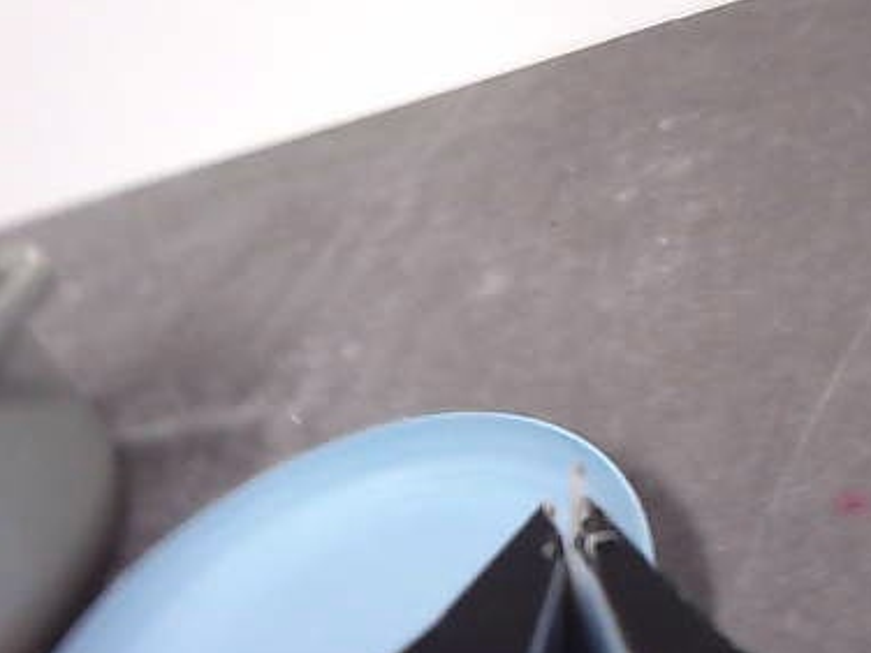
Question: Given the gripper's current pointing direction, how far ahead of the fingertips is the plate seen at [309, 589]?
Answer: 15.8 cm

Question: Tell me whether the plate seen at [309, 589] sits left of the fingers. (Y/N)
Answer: Y

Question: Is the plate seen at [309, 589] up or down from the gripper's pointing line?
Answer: down

